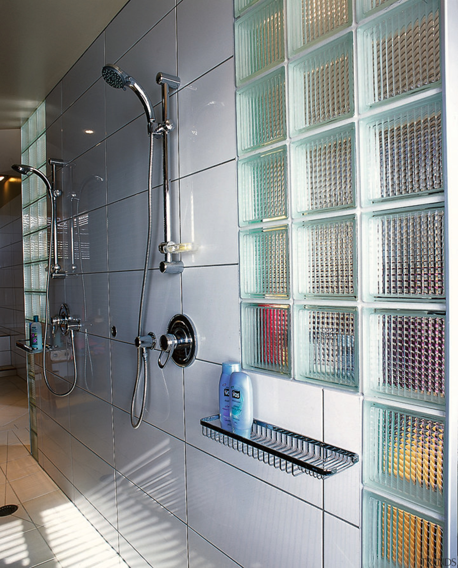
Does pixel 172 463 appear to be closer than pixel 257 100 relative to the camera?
No

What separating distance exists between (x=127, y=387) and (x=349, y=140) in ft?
4.53

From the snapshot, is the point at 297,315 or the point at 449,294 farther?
the point at 297,315

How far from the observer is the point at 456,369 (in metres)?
0.77

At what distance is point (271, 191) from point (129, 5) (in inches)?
46.1

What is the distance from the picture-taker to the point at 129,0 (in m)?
1.73

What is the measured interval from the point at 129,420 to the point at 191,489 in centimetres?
49

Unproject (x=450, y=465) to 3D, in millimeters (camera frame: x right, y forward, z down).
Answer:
(391, 758, 321)

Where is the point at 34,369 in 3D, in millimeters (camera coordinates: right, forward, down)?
(-1344, 2961, 589)

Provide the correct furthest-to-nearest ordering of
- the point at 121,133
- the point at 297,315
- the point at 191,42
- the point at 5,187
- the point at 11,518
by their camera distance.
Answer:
the point at 5,187, the point at 11,518, the point at 121,133, the point at 191,42, the point at 297,315

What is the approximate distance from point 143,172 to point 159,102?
27 cm

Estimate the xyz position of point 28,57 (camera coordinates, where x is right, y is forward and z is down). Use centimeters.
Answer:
(-99, 211, -111)

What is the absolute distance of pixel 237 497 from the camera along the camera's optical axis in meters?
1.29

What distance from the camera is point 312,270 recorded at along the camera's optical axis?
1054 mm

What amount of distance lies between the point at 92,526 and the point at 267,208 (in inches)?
77.0

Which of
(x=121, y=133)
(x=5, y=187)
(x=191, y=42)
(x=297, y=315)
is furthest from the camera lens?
(x=5, y=187)

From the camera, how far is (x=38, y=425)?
116 inches

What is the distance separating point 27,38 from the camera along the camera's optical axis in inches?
76.4

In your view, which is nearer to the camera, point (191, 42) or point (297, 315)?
point (297, 315)

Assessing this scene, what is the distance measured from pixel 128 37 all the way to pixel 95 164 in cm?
58

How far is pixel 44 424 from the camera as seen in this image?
111 inches

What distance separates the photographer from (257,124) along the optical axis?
1.19 metres

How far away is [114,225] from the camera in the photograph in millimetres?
1918
